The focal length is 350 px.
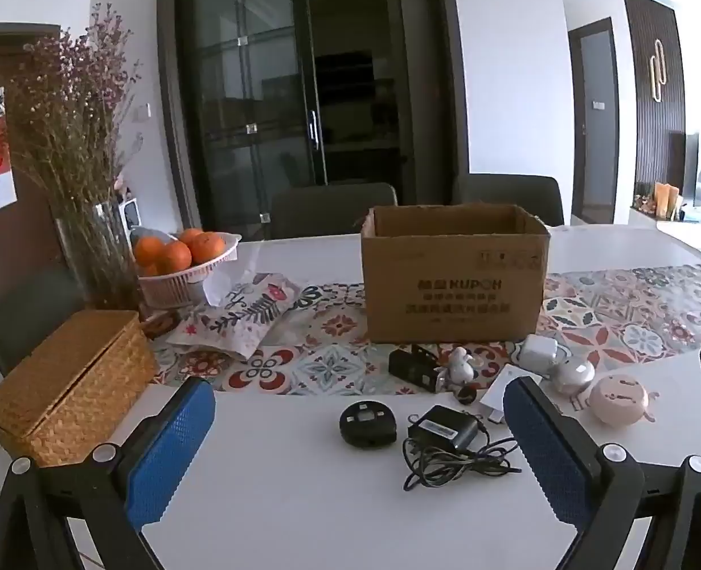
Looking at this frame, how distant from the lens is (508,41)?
124.6 centimetres

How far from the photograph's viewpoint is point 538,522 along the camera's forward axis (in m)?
0.21

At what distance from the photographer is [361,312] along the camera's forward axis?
549mm

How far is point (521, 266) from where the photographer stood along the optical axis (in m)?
0.38

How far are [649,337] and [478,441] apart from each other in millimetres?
335

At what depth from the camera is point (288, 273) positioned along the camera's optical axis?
718mm

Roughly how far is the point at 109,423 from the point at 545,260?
56.1 centimetres

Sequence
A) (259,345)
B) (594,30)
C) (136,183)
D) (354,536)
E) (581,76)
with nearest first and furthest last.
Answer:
1. (354,536)
2. (259,345)
3. (136,183)
4. (594,30)
5. (581,76)

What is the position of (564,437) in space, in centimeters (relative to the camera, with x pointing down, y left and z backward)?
(3.8, -5.3, -6.9)

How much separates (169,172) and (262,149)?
1.805 feet

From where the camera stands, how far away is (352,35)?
151.5 centimetres

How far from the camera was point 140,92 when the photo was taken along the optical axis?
4.863 feet

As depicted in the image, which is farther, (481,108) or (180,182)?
(180,182)

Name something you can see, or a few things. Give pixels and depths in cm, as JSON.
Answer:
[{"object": "black gadget", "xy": [412, 369], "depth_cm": 38.5}, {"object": "silver round case", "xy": [574, 377], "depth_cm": 31.6}, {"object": "white charger", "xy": [538, 351], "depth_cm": 36.5}, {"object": "open cardboard box", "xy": [454, 275], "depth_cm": 39.8}, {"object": "white table", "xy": [306, 520], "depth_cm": 24.6}, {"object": "small white figurine", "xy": [461, 366], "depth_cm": 36.8}]

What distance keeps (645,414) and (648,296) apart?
12.68 inches

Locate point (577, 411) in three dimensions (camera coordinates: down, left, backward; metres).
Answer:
(0.138, -0.244, -0.304)

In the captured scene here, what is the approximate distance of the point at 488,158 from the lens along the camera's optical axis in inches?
60.00

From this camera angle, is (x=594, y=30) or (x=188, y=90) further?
(x=594, y=30)
